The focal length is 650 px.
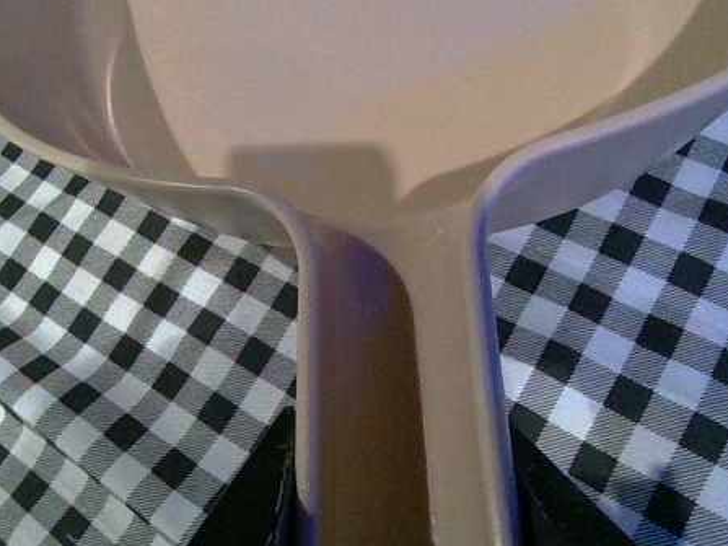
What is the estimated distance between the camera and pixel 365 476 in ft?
0.301

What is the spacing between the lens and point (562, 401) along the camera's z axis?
17.4cm

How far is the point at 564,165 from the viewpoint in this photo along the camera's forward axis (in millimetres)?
100

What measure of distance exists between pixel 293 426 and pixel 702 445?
0.401 ft

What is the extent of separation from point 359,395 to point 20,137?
0.262 feet

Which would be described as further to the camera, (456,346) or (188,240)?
(188,240)

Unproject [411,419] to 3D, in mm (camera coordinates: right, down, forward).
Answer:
(7, 22, 97)

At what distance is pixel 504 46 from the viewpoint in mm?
175

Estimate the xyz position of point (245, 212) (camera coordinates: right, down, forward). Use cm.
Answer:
(-2.0, -1.0, 10.7)

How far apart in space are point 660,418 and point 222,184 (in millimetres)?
130

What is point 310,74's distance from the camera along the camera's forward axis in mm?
184

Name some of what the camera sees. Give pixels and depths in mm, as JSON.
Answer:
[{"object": "dustpan handle", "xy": [401, 465], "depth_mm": 94}]

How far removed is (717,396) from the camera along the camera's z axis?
0.168m

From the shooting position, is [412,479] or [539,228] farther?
[539,228]

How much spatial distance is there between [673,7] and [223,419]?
0.163 metres

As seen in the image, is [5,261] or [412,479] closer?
[412,479]

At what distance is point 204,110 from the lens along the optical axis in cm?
18.5

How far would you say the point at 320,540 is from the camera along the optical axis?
0.259 ft
